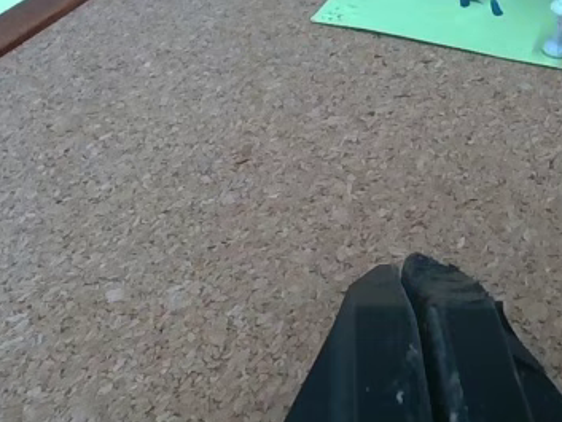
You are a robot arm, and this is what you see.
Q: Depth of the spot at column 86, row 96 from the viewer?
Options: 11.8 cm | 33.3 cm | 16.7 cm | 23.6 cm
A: 16.7 cm
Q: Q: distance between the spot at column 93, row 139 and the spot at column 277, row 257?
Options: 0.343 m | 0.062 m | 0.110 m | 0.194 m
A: 0.062 m
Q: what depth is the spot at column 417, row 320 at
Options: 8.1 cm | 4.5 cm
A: 8.1 cm
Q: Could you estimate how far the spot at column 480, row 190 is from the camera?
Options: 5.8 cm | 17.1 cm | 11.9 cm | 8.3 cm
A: 11.9 cm
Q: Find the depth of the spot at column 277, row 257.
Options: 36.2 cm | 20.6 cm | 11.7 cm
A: 11.7 cm
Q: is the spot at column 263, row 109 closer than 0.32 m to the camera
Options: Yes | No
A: Yes
